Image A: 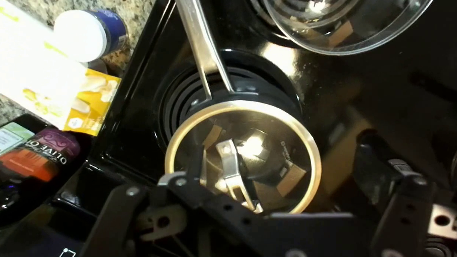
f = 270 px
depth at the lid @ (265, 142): 0.417 m
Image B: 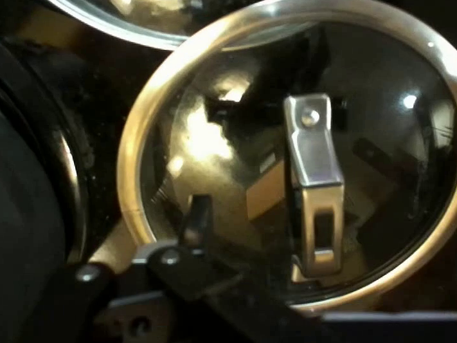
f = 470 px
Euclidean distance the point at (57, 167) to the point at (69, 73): 0.050 m
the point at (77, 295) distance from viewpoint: 0.102 m
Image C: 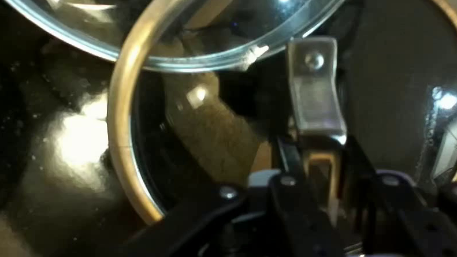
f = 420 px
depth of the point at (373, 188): 0.130 m
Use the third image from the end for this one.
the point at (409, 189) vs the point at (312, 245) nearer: the point at (312, 245)
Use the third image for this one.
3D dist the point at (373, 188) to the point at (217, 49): 0.096 m
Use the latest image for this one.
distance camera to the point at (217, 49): 0.192 m
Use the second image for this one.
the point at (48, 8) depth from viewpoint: 0.236 m
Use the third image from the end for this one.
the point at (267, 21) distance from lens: 0.359 m
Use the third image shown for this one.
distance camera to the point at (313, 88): 0.163 m
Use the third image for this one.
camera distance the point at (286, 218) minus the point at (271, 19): -0.090 m
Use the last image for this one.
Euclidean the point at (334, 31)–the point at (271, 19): 0.031 m
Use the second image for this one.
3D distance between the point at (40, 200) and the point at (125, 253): 0.071 m
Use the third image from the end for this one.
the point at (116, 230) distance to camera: 0.087 m
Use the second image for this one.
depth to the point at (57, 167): 0.253 m
